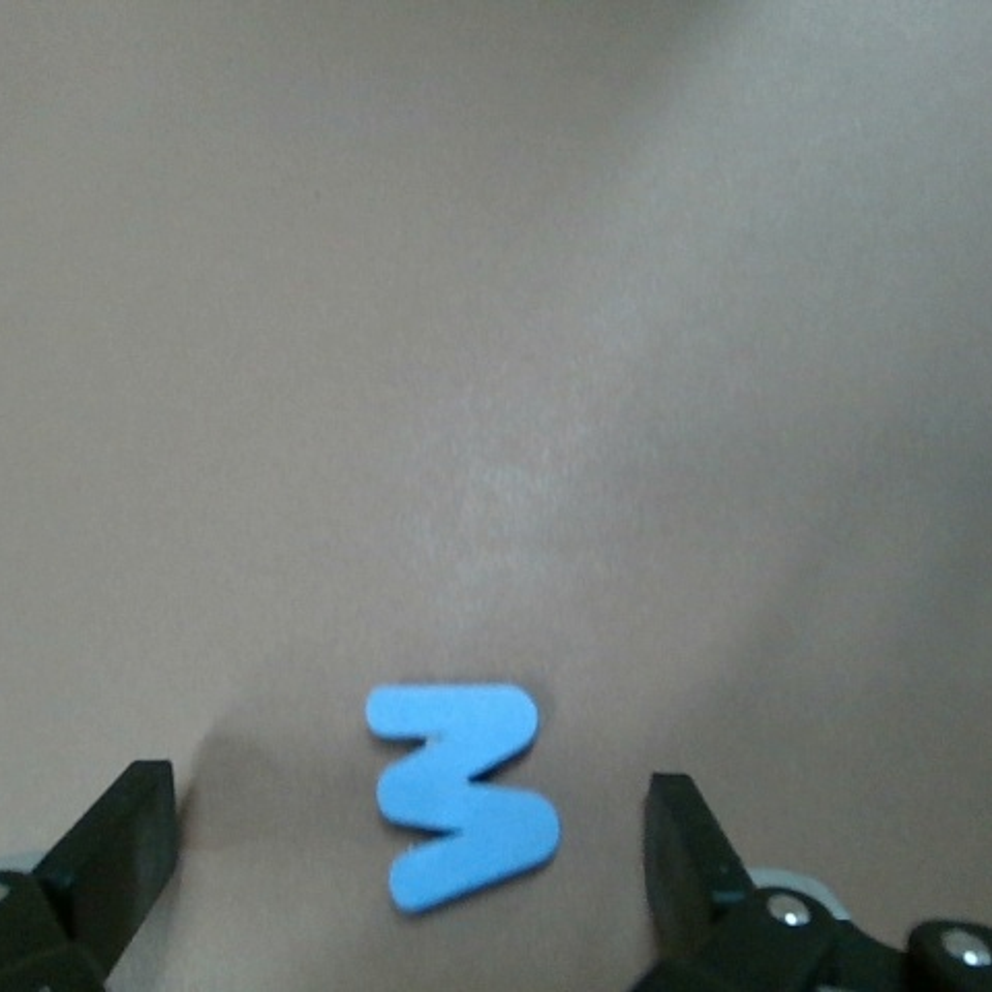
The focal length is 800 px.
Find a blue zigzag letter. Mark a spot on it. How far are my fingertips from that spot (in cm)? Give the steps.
Where the fingertips would meet: at (410, 807), depth ~ 16.4 cm
Blue zigzag letter: at (503, 831), depth ~ 14.0 cm
Forward = object depth - fingertip depth = 14.0 - 16.4 = -2.4 cm
Right of the fingertips ~ 1.8 cm
Down from the fingertips ~ -0.5 cm
Total distance = sqrt(forward**2 + right**2 + down**2) = sqrt((-2.4)**2 + 1.8**2 + (-0.5)**2) = 3.0 cm
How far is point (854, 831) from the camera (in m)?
0.144
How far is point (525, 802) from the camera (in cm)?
14.1
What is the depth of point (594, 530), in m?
0.165
